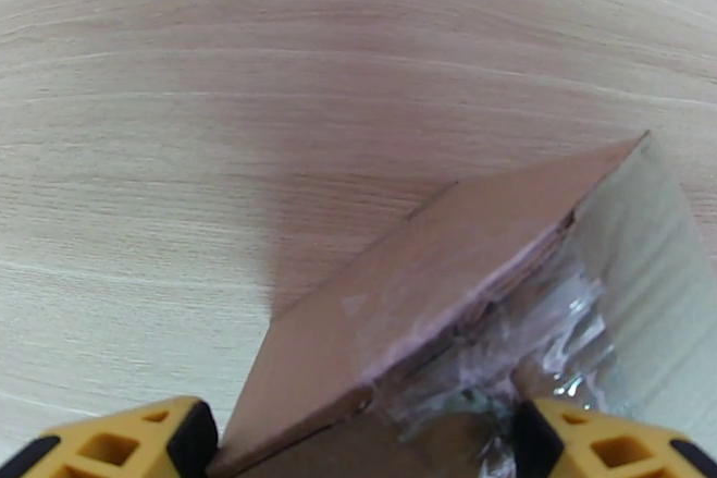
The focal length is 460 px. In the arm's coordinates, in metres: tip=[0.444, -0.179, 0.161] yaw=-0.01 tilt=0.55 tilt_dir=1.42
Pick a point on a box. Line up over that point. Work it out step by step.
Box: at (363, 419)
Where the gripper would land: (370, 421)
Gap right in the picture ≈ -0.003 m
Gap up in the picture ≈ 0.006 m
Picture right, in the arm's axes = (cos(yaw), sin(yaw)) = (cos(-0.01), sin(-0.01)) = (1.000, -0.010)
Picture up, in the arm's axes = (-sin(yaw), cos(yaw)) = (0.010, 1.000)
Move = gap right × picture right + gap up × picture up = -0.003 × (1.000, -0.010) + 0.006 × (0.010, 1.000) = (-0.003, 0.006) m
Goal = tip + move = (0.444, -0.179) + (-0.003, 0.006) = (0.441, -0.173) m
Length of the move = √((-0.003)² + 0.006²) = 0.007 m
Lined up already (within 0.02 m)? 0.007 < 0.02, so yes
